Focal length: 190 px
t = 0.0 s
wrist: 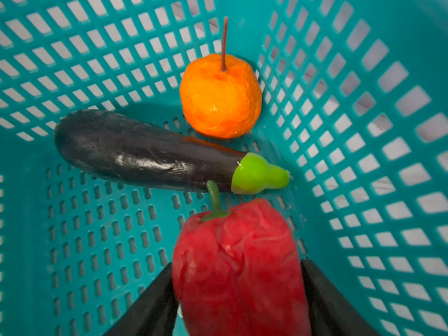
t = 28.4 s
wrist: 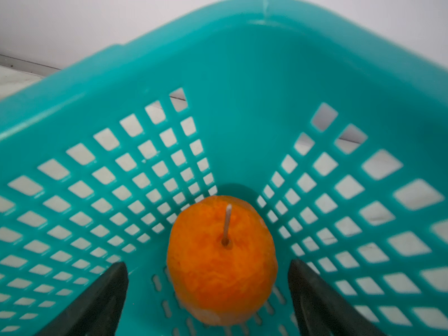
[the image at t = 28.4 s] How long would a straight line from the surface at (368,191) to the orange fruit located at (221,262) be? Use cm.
6.4 centimeters
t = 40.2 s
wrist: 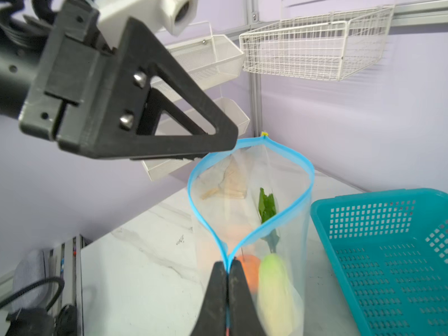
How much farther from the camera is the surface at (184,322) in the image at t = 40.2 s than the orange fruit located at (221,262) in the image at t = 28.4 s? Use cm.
28.1 centimeters
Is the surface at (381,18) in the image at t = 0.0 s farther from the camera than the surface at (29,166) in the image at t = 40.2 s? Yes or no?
no
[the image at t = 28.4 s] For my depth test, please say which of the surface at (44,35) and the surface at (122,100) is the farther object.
the surface at (44,35)
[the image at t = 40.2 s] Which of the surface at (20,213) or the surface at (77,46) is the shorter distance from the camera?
the surface at (77,46)
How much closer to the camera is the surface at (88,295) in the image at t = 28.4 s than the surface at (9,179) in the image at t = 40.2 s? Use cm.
37.5 centimeters
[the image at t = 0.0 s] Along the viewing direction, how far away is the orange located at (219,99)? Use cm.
11.8 centimeters
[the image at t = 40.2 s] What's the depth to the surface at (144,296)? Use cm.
42.0 centimeters
